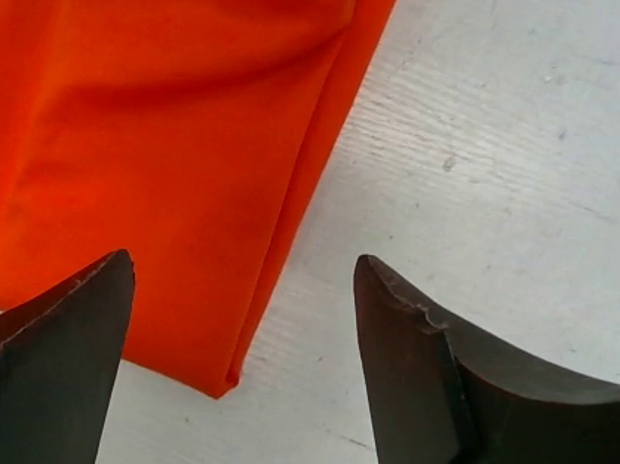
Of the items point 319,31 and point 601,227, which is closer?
point 319,31

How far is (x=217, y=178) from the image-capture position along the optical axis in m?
0.246

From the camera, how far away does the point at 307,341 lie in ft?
0.855

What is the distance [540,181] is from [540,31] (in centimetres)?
6.2

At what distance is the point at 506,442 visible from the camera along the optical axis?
6.4 centimetres

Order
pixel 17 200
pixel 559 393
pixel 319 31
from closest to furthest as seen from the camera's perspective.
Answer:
pixel 559 393 → pixel 319 31 → pixel 17 200

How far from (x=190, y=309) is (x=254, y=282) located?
3.0cm

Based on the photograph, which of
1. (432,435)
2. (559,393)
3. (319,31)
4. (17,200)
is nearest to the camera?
(559,393)

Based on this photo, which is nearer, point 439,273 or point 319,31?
point 319,31

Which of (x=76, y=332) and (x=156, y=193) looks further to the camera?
(x=156, y=193)

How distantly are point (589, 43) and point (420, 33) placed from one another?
68 mm

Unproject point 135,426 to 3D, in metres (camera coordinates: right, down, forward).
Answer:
(-0.081, 0.091, 0.269)

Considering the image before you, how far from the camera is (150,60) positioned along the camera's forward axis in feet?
0.766

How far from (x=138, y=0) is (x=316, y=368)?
17.5 centimetres

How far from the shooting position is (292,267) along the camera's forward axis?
0.257 meters

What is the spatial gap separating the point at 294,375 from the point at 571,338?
0.391 feet

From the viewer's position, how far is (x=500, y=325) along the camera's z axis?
256 millimetres

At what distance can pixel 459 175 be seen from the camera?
0.820ft

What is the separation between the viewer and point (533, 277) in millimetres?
253

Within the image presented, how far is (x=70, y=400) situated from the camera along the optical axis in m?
0.104

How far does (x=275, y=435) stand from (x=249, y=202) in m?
0.107

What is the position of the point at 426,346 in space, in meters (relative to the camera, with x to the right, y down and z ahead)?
(0.018, 0.018, 0.093)

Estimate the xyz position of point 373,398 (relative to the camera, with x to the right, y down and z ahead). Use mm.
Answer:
(14, 37, 132)
